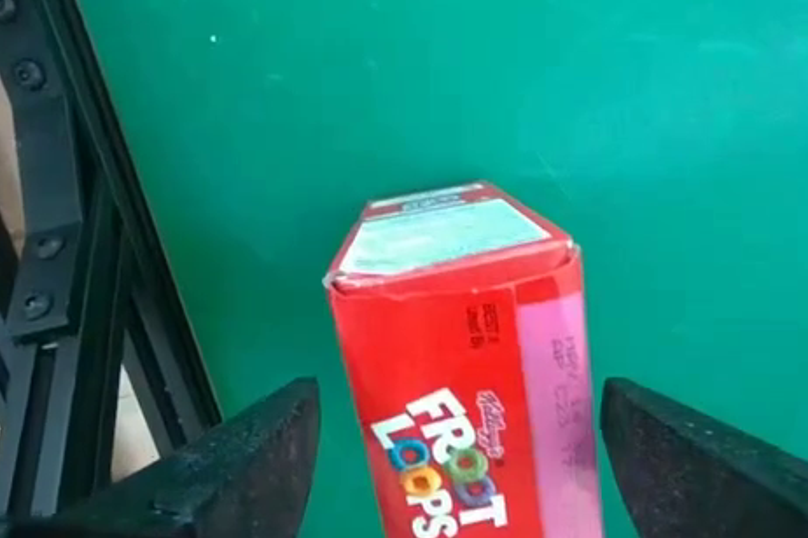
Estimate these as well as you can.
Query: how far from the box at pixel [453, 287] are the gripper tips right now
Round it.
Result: 0.03 metres.
